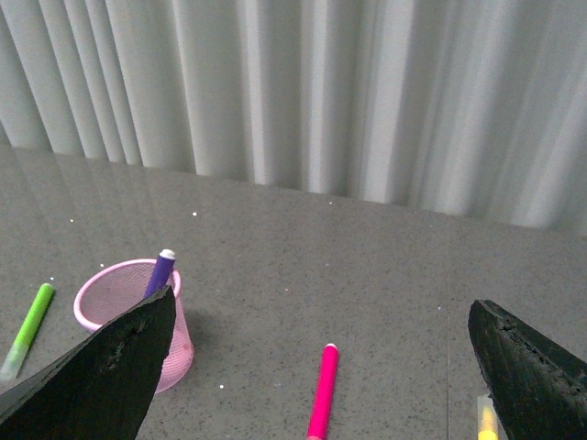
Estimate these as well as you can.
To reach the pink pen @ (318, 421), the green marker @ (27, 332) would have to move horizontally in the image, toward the right.
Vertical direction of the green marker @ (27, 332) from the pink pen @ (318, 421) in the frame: up
